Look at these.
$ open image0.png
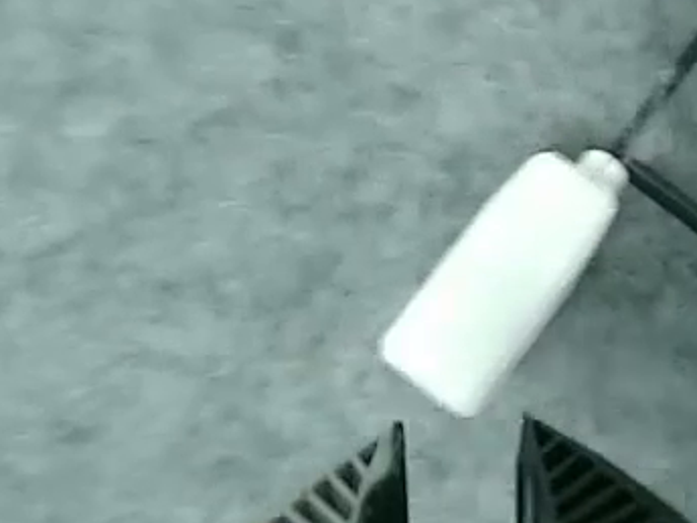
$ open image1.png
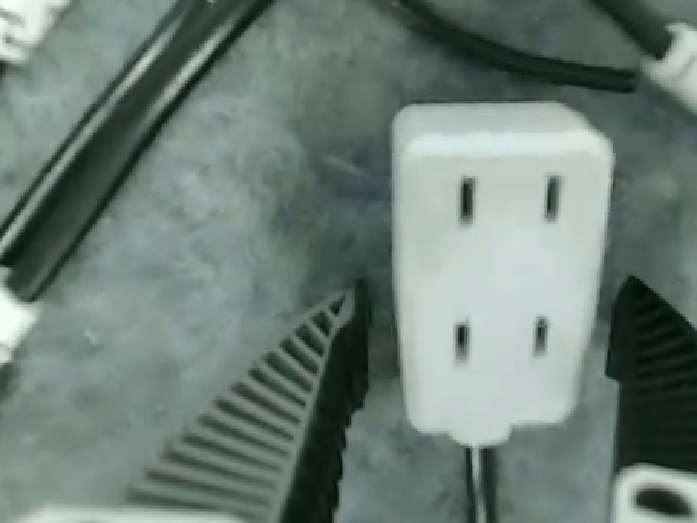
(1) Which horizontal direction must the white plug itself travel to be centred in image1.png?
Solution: Left.
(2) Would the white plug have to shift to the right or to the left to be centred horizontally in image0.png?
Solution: Left.
